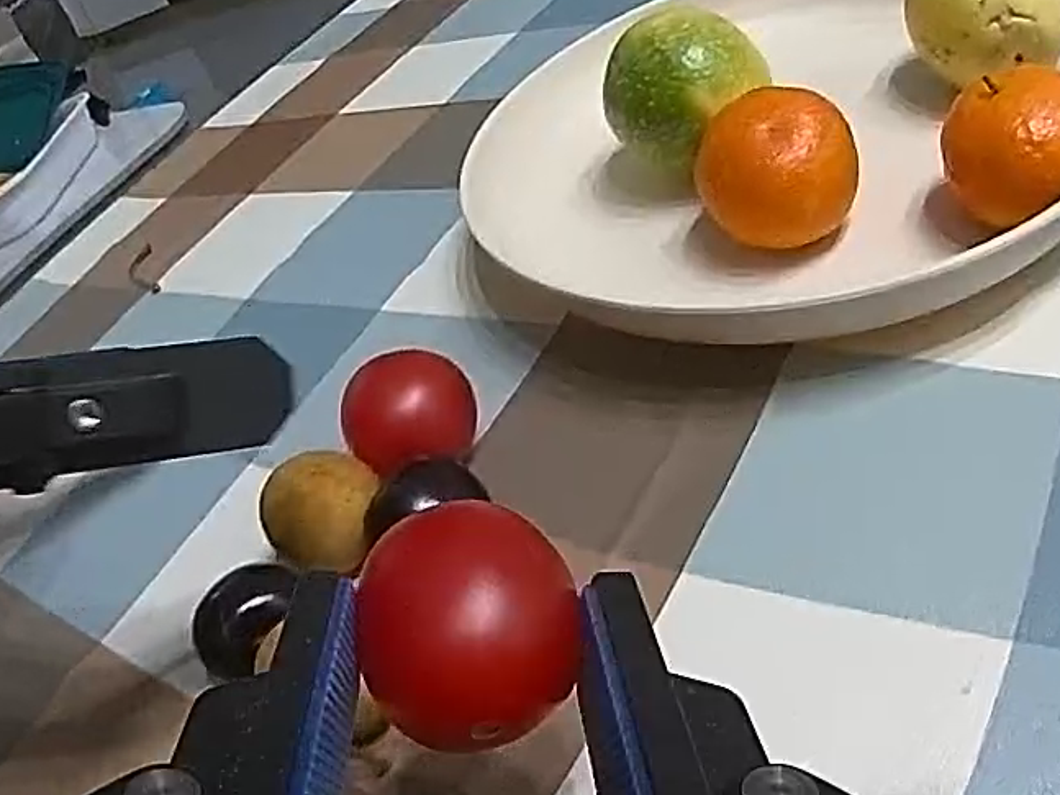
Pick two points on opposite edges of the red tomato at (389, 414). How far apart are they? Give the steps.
Actual size ≈ 3.1 cm
Opposite edges: (341, 429), (474, 388)
Apparent size = √((474 − 341)² + (429 − 388)²) = 139 px
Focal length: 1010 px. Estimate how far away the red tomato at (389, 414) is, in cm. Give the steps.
Distance from the camera = focal length × actual size / apparent size = 1010 × 3.1 / 139 = 22.5 cm
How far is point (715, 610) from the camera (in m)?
0.179
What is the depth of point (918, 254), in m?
0.224
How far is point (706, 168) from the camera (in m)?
0.238
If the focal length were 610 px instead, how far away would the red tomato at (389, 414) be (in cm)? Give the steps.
Distance from the camera = focal length × actual size / apparent size = 610 × 3.1 / 139 = 13.6 cm
